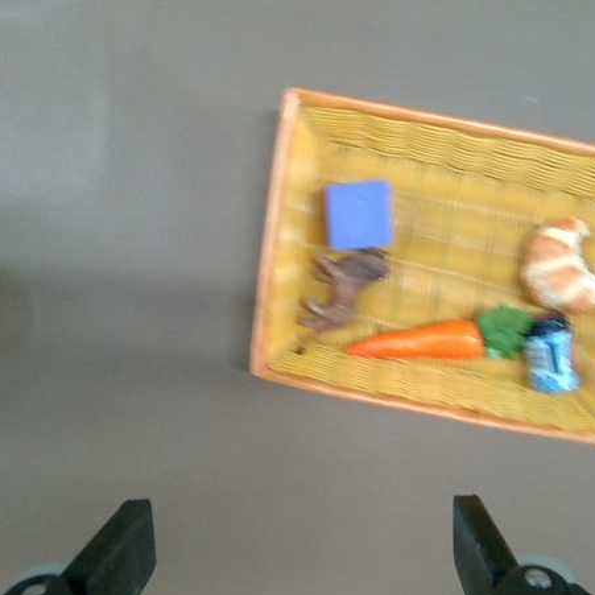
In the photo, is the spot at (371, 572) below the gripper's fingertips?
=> Yes
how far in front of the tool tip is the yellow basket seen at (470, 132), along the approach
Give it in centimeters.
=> Roughly 33.4 cm
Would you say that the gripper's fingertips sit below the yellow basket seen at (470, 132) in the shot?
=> Yes
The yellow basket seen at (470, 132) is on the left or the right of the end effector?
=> Right
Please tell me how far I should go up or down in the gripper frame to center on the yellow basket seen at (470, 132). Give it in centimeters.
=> Up: 19.6 cm
